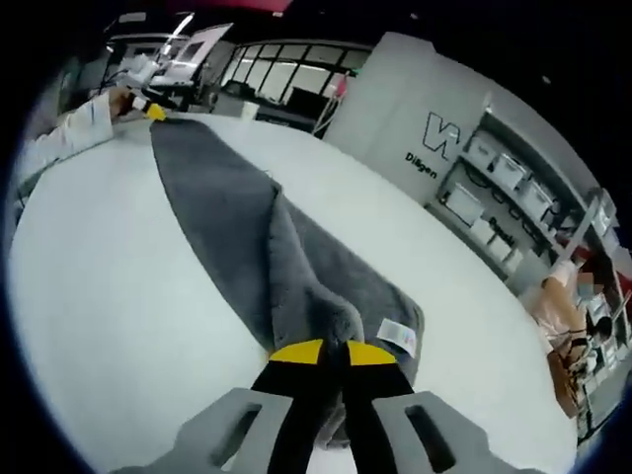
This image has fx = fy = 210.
* **relative depth the spot at pixel (433,143) wrt the spot at pixel (403,259) (m):** 1.761
* **the towel at (227,203) to the white label at (397,333) straight line (m):** 0.253
* **the towel at (227,203) camera depth (m):** 0.241
